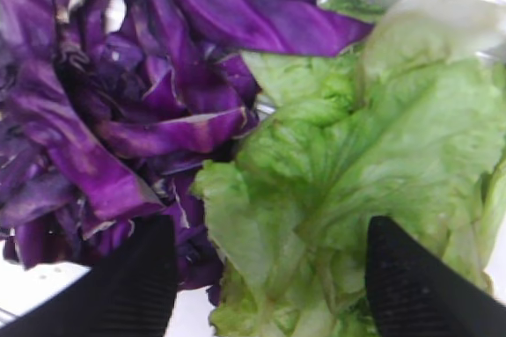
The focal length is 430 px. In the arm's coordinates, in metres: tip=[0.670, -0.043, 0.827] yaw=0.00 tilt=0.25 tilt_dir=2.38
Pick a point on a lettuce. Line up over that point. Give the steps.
Lettuce: at (376, 172)
Going straight down, the gripper lands at: (279, 228)
Gap right in the image ≈ 0.027 m
Gap up in the image ≈ 0.024 m
Image right, in the arm's axes = (cos(yaw), sin(yaw)) = (cos(0.00), sin(0.00)) = (1.000, 0.000)
Image up, in the arm's axes = (-sin(yaw), cos(yaw)) = (0.000, 1.000)
Move = gap right * image right + gap up * image up = 0.027 * (1.000, 0.000) + 0.024 * (0.000, 1.000) = (0.027, 0.024) m
Goal = tip + move = (0.670, -0.043) + (0.027, 0.024) = (0.697, -0.019) m
Distance to move = sqrt(0.027^2 + 0.024^2) = 0.036 m
Lined up already (within 0.02 m)? 0.036 >= 0.02, so no
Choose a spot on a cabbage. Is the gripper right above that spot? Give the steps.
Cabbage: at (104, 101)
Going straight down, the gripper lands at: (279, 228)
Gap right in the image ≈ -0.061 m
Gap up in the image ≈ 0.036 m
Image right, in the arm's axes = (cos(yaw), sin(yaw)) = (cos(0.00), sin(0.00)) = (1.000, 0.000)
Image up, in the arm's axes = (-sin(yaw), cos(yaw)) = (0.000, 1.000)
Move = gap right * image right + gap up * image up = -0.061 * (1.000, 0.000) + 0.036 * (0.000, 1.000) = (-0.061, 0.036) m
Goal = tip + move = (0.670, -0.043) + (-0.061, 0.036) = (0.609, -0.007) m
Distance to move = sqrt((-0.061)^2 + 0.036^2) = 0.071 m
Lined up (within 0.02 m)? 0.071 >= 0.02, so no
